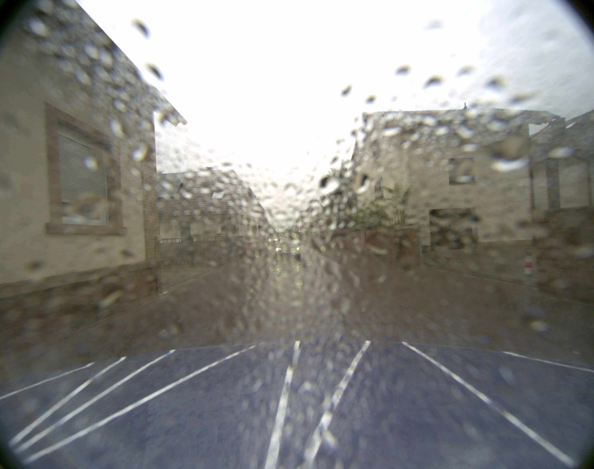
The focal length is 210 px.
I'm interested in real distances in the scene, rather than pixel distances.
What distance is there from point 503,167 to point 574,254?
953 centimetres

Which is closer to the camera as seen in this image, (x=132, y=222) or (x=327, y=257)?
(x=132, y=222)

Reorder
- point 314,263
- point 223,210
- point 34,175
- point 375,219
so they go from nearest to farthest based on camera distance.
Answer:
point 34,175
point 314,263
point 375,219
point 223,210

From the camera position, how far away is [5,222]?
2793mm

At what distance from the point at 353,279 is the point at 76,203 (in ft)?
24.6

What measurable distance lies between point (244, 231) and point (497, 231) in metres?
16.1

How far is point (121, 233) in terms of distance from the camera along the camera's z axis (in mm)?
4655

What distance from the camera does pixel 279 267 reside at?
11274mm

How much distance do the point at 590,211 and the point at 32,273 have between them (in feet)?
83.6

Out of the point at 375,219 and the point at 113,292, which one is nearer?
the point at 113,292

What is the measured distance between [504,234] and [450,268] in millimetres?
5444

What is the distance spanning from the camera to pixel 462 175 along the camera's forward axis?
1094 cm

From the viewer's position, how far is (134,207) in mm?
5048

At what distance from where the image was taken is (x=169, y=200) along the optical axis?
19157 millimetres

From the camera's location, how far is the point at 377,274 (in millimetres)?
8041

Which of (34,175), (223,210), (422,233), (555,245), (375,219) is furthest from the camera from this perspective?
(223,210)

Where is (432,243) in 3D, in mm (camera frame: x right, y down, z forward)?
(6973, 338, 10800)

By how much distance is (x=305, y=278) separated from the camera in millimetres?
8227

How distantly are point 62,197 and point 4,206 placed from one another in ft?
3.00

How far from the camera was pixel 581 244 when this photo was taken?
3.68 m

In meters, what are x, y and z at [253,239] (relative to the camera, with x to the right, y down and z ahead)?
(-4.44, 0.30, 20.51)

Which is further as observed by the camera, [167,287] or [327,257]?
[327,257]

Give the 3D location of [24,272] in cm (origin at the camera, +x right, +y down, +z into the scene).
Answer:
(-386, 50, 294)
